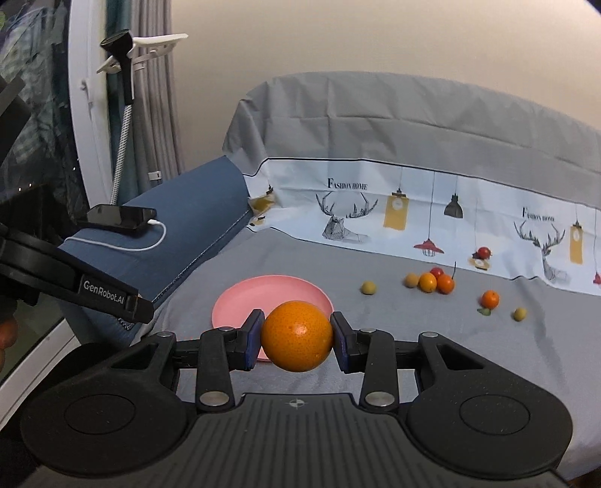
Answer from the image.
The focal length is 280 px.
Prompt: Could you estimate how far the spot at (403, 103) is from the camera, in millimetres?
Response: Roughly 663 mm from the viewpoint.

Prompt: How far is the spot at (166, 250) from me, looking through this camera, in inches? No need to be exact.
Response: The camera is 18 in from the spot at (166, 250).

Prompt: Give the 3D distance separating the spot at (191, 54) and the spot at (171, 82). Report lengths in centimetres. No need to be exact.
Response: It's about 15 cm.

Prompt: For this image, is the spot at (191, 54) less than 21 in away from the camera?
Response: No

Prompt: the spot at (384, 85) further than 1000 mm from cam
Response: No

